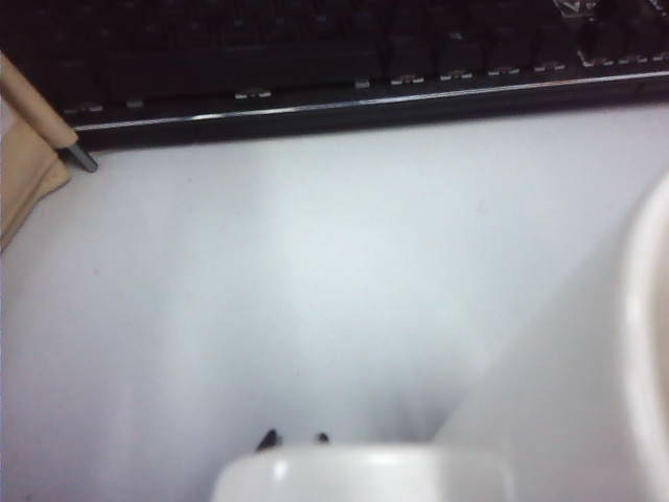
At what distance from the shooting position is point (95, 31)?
21.0 cm

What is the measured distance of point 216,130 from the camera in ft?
0.715

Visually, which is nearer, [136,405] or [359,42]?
[136,405]

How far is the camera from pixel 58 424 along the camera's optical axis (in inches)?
5.81

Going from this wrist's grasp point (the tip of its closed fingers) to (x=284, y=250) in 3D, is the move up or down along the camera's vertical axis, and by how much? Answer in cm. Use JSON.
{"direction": "up", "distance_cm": 3.9}

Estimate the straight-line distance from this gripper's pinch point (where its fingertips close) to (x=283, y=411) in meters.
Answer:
0.061

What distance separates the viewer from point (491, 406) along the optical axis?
0.157 m

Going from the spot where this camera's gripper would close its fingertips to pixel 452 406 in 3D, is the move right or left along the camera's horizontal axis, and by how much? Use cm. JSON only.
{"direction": "right", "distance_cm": 4.5}

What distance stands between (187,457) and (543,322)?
5.17 inches

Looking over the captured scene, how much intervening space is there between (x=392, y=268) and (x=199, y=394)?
0.084 m

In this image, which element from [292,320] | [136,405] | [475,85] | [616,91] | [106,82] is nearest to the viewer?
[136,405]

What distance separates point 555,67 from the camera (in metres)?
0.232

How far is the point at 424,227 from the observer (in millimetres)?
201

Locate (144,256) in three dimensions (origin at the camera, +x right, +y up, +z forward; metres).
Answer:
(-0.077, -0.002, 0.185)

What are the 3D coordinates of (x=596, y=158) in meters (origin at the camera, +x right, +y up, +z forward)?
(0.123, 0.046, 0.232)

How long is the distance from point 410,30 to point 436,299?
128 millimetres

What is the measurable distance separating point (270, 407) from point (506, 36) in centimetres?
19.6

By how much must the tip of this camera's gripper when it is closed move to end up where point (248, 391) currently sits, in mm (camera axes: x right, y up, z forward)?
(-22, -8, 62)

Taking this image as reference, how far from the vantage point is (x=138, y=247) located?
0.187 meters

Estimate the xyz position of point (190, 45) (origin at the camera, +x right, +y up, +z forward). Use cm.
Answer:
(-6.7, 9.0, 20.8)

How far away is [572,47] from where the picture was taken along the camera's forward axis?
0.232 metres

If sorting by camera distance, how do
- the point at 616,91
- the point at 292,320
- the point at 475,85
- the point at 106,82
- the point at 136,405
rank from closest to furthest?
the point at 136,405 < the point at 292,320 < the point at 106,82 < the point at 475,85 < the point at 616,91

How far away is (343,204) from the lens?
8.12 inches

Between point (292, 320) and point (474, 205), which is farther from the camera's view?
point (474, 205)

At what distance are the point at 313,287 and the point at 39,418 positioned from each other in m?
0.097

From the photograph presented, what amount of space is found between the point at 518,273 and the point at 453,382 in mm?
56

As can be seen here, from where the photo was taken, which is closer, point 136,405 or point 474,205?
point 136,405
